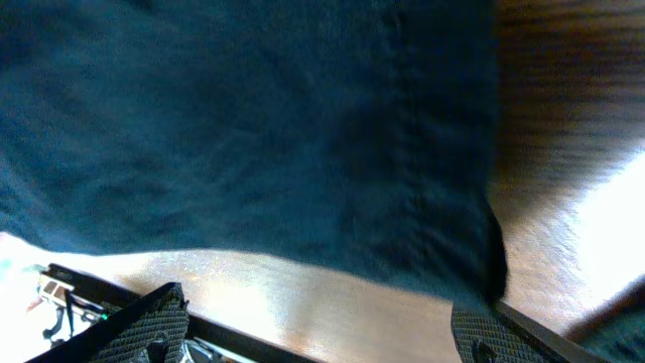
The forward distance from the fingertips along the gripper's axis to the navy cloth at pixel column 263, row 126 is 5 mm.
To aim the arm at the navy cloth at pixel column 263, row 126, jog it 13 mm left and 50 mm up.
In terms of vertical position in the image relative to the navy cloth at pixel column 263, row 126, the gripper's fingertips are further down.
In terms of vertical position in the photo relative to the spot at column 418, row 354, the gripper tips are further up.
